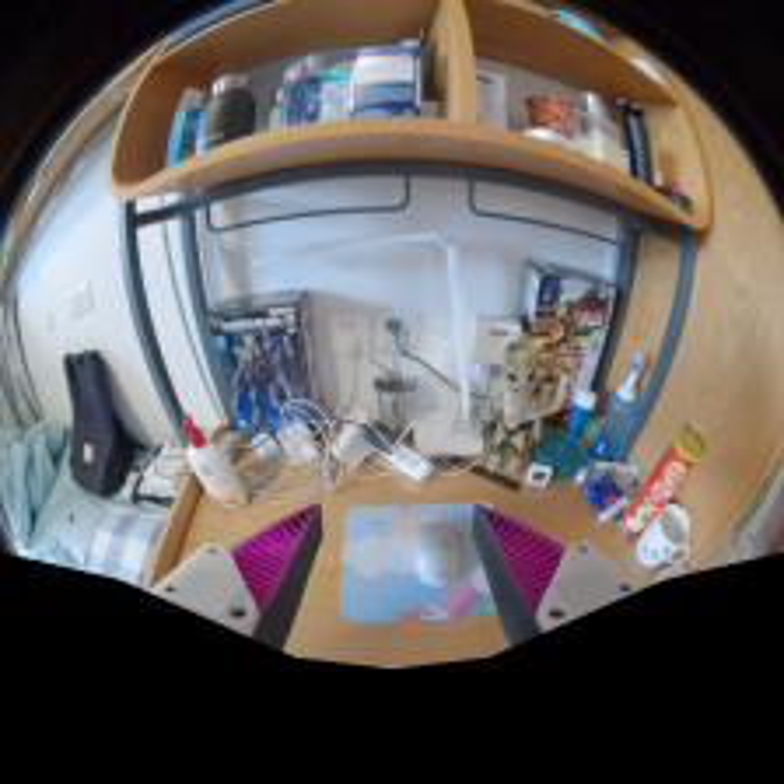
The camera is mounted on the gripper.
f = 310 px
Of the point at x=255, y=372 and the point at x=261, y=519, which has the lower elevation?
The point at x=261, y=519

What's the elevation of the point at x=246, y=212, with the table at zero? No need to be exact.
47cm

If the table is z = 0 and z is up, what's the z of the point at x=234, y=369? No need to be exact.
18cm

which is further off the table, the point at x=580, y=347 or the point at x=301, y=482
The point at x=580, y=347

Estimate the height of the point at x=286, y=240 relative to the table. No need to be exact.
40cm

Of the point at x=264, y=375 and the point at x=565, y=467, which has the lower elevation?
The point at x=565, y=467

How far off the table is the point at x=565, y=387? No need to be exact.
12cm

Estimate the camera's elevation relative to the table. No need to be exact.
45cm

